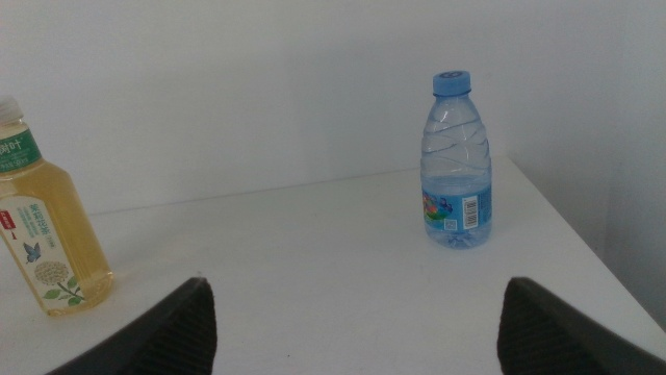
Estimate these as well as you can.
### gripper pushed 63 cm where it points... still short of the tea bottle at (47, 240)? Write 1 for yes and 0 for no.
0

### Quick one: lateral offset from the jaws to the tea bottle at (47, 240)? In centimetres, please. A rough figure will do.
The lateral shift required before the jaws line up with the tea bottle at (47, 240) is 27 cm to the left.

